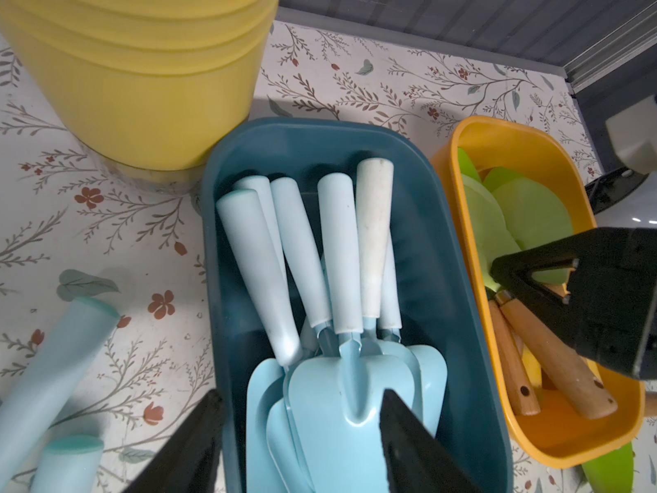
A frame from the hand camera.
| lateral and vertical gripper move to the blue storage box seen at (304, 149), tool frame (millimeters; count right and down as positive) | (3, -59) |
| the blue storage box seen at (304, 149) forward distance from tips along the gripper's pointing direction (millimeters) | 129 |
